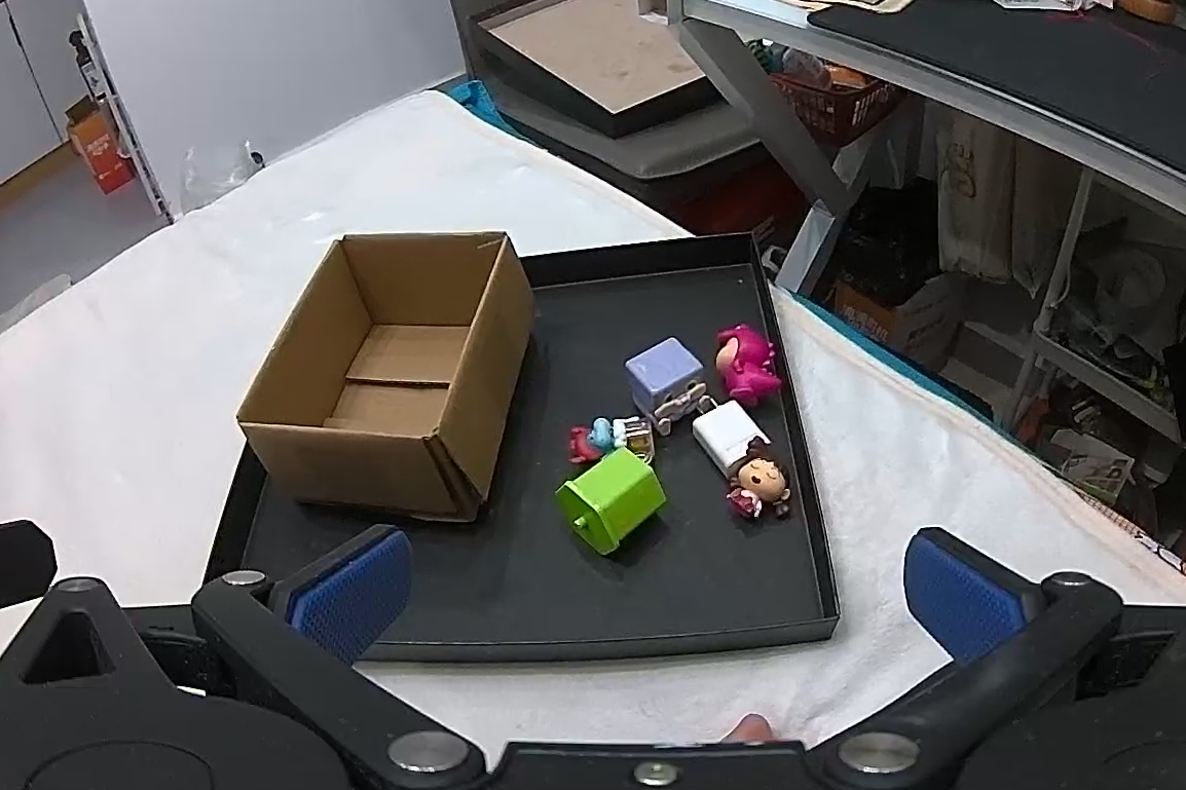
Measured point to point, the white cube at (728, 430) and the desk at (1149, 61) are 0.414 m apart.
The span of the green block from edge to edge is 0.062 m.
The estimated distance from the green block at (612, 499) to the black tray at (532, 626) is 0.092 m.
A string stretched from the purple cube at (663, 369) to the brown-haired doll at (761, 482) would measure 0.106 m.
